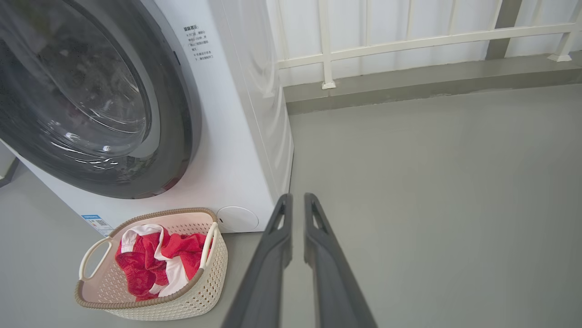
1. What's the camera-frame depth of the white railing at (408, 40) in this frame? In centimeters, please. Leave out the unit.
93.9
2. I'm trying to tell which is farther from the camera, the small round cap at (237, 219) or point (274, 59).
point (274, 59)
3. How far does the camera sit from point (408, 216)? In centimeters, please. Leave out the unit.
53.4
